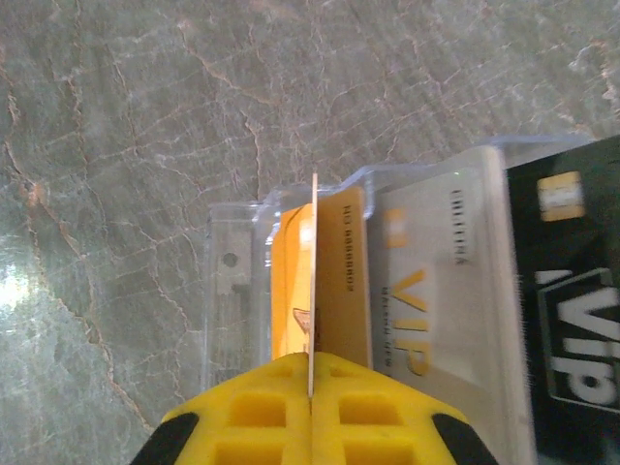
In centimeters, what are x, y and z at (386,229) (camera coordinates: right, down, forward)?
(2.0, 0.0, 10.5)

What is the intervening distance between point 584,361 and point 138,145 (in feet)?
0.592

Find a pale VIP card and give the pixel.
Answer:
(436,292)

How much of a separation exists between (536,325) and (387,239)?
0.041 m

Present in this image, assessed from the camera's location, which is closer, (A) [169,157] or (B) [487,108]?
(A) [169,157]

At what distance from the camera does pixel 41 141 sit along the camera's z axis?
16.8cm

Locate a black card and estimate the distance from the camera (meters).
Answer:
(572, 300), 0.085 meters

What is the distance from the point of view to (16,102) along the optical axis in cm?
17.0

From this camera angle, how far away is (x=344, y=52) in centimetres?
19.4

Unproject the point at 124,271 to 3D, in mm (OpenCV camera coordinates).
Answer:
(-82, 18, 163)

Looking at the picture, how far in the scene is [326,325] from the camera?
0.096 m

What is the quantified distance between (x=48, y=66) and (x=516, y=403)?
221mm

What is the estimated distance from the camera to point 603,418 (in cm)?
7.9

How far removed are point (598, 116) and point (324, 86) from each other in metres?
0.153

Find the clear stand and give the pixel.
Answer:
(231, 292)

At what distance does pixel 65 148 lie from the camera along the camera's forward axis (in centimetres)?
16.9

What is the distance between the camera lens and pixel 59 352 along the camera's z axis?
15.5cm

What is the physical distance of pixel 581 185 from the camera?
0.084 meters

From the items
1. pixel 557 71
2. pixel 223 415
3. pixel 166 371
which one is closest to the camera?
pixel 223 415

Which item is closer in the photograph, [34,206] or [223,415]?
[223,415]
